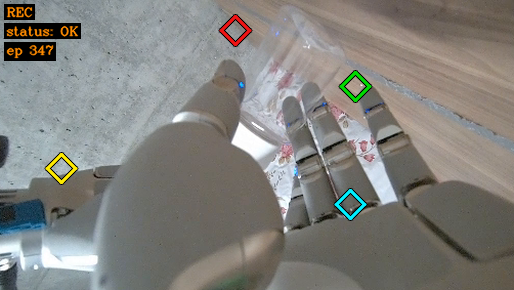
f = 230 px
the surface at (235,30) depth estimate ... 81.7 centimeters
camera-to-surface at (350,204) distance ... 10.3 centimeters
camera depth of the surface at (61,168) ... 78.1 centimeters
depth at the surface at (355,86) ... 36.7 centimeters
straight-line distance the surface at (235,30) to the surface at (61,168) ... 69.4 centimeters
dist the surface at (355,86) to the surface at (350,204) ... 31.0 centimeters
